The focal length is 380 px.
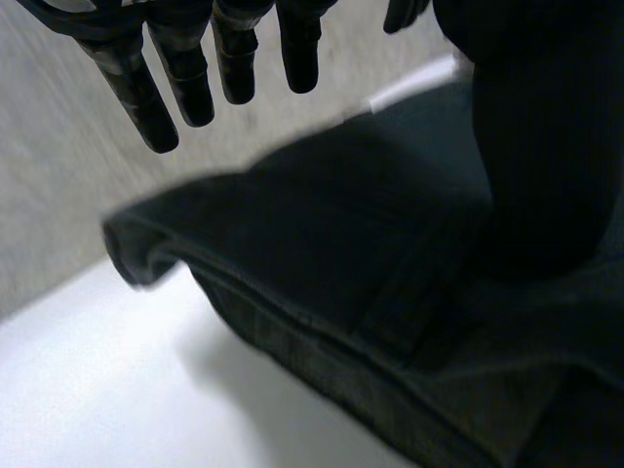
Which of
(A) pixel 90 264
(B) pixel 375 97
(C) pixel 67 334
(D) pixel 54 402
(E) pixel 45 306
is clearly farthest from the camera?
(B) pixel 375 97

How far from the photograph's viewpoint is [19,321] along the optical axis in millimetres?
464

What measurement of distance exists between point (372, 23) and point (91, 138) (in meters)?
0.540

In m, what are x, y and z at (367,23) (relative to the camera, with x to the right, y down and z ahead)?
(0.102, -0.405, 0.720)

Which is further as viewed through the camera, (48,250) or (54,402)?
(48,250)

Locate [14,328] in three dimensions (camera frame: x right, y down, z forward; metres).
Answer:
(-0.352, 0.107, 0.446)

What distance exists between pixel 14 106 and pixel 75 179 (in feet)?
0.357

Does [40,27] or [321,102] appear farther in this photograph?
[321,102]

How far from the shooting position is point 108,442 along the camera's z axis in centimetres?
25.5

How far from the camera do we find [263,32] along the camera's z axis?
0.623 meters

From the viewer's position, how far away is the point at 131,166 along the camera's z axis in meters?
0.559

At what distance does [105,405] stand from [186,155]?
1.332ft

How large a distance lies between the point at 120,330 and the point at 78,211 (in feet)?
0.883

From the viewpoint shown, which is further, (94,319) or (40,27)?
(40,27)

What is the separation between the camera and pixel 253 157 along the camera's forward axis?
65.2 centimetres

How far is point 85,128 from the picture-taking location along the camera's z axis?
52.1 centimetres

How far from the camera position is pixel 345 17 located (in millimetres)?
694

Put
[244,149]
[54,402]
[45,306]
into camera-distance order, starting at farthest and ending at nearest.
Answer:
[244,149] → [45,306] → [54,402]

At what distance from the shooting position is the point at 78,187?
0.530 m

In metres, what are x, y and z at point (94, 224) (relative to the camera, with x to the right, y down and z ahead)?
(-0.315, -0.018, 0.547)

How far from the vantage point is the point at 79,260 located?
54.6cm

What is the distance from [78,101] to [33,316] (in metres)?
0.284

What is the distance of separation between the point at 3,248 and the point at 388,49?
0.725m
